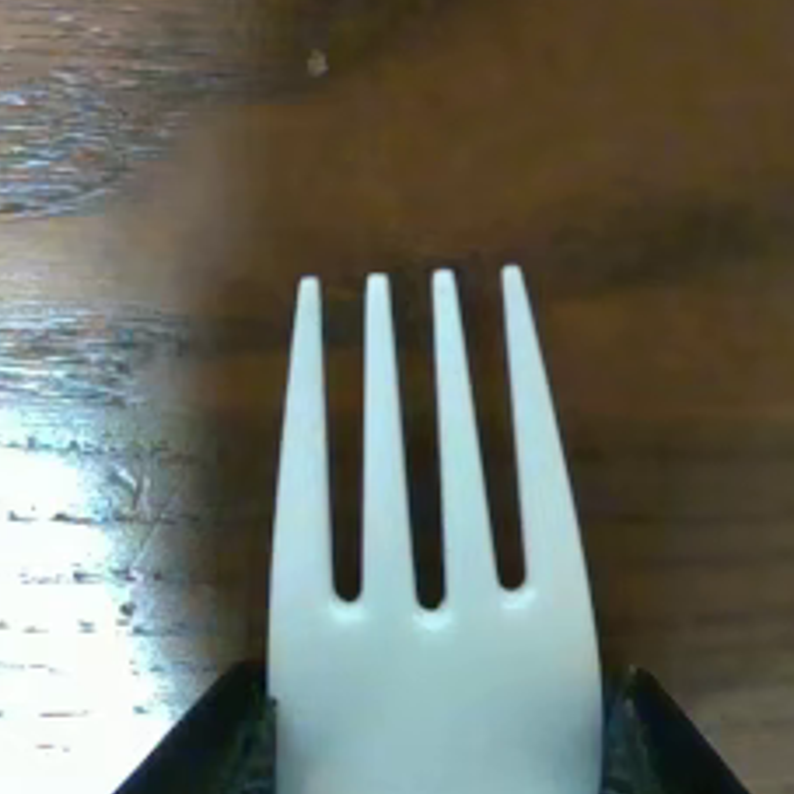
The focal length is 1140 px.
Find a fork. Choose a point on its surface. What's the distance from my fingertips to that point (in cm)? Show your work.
Where the fingertips would meet: pixel (428, 755), depth: about 9.5 cm
Fork: pixel (435, 697), depth: about 9.0 cm
Ahead = object depth - fingertip depth = 9.0 - 9.5 = -0.5 cm
Right of the fingertips: about 0.1 cm
Down from the fingertips: about -0.6 cm
Distance = sqrt(ahead^2 + right^2 + down^2) = sqrt((-0.5)^2 + 0.1^2 + (-0.6)^2) = 0.8 cm
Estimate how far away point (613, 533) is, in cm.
9.4
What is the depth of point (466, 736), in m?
0.09
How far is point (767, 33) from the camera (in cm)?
8.4
